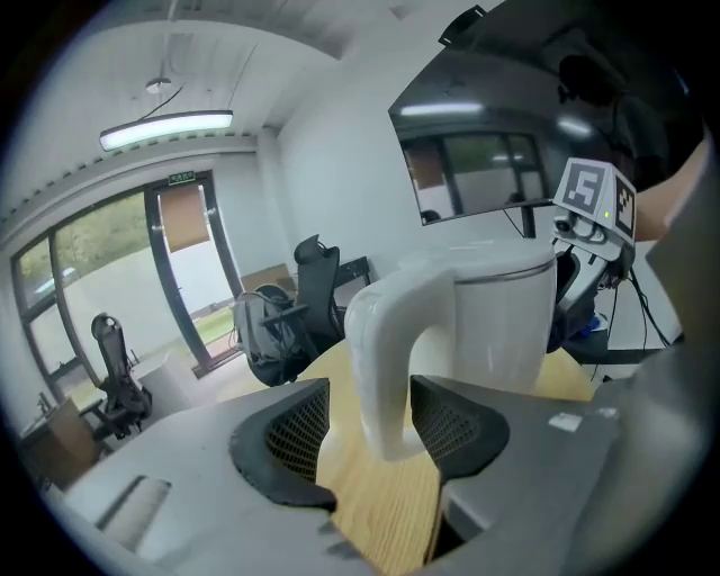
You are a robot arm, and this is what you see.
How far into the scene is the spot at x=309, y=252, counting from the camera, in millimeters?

1057 millimeters

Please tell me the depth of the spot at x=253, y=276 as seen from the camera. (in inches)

72.2 inches

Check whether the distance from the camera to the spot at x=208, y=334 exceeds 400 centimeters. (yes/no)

no

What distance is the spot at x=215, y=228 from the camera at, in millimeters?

1718 millimeters

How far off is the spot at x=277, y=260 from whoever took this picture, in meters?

2.097 meters

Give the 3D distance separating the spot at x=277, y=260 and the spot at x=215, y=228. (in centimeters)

95.0 centimeters

